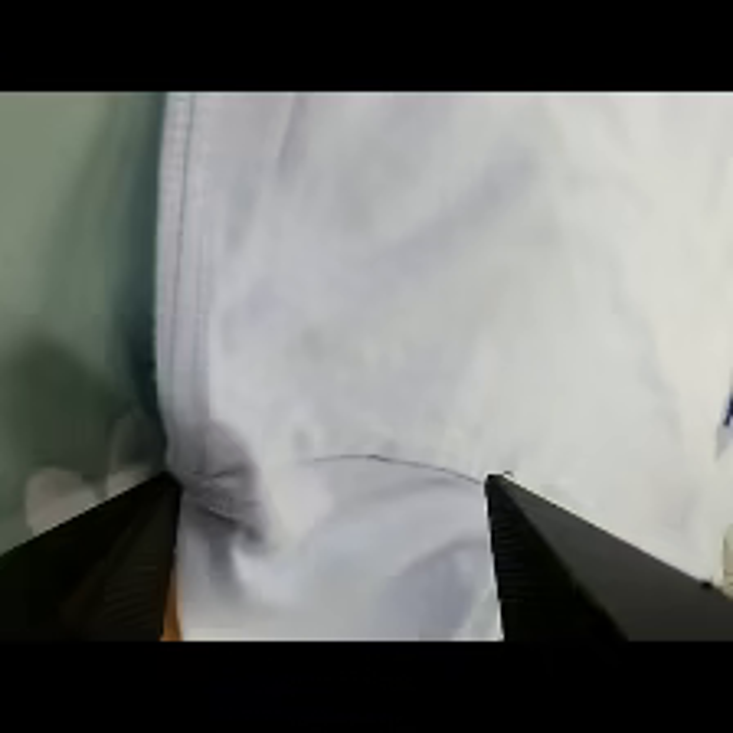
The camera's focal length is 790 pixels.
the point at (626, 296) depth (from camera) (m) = 0.30
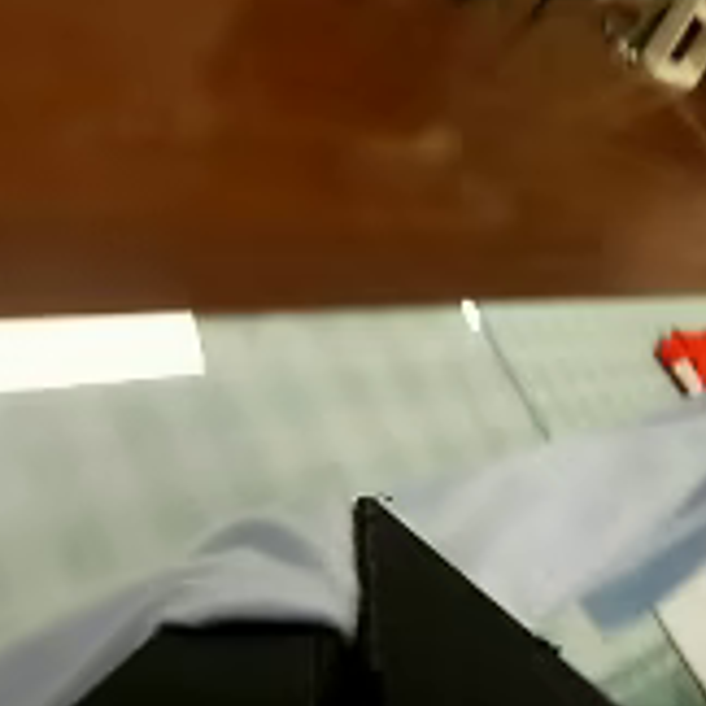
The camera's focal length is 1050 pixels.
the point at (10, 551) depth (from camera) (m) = 0.61
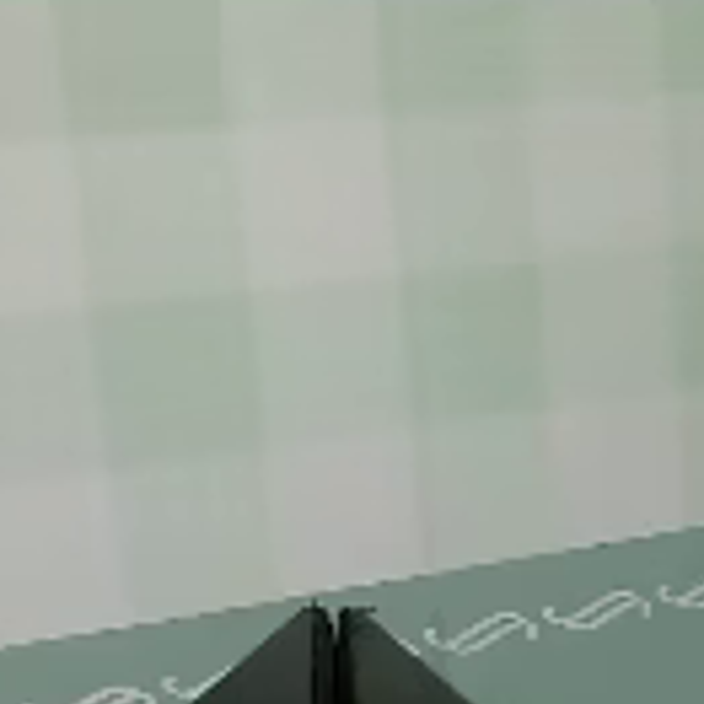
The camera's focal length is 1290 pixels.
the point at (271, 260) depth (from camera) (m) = 0.32
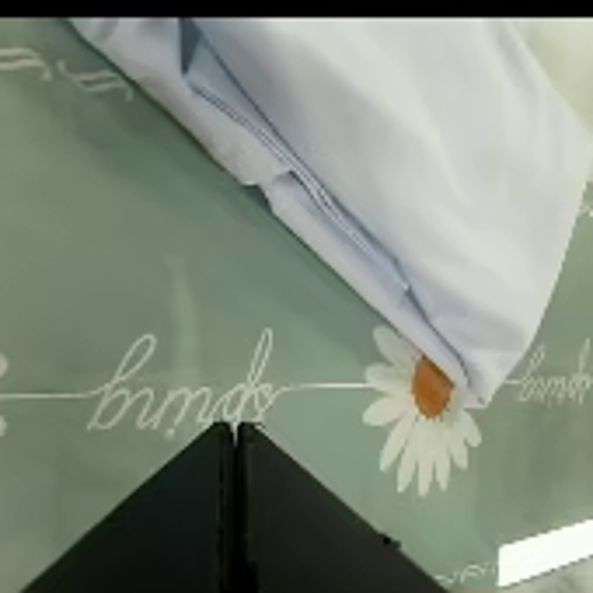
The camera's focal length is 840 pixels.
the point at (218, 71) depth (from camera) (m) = 0.35
